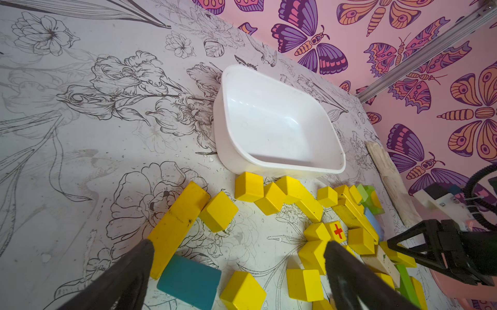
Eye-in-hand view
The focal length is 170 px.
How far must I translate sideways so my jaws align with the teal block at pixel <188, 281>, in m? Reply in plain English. The arm's lateral step to align the jaws with the teal block at pixel <188, 281> is 0.047 m left.
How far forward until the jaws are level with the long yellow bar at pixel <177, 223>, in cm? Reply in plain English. The approach depth from the fingertips to the long yellow bar at pixel <177, 223> is about 6.9 cm.
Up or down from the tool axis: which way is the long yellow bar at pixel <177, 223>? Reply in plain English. In the gripper frame, the vertical direction toward the long yellow bar at pixel <177, 223> is down.
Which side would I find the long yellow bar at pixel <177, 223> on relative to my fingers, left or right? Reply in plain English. The long yellow bar at pixel <177, 223> is positioned to the gripper's left.
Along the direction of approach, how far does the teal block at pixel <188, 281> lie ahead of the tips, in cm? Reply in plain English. Along the gripper's pointing direction, the teal block at pixel <188, 281> lies ahead of the fingertips by 2.9 cm.
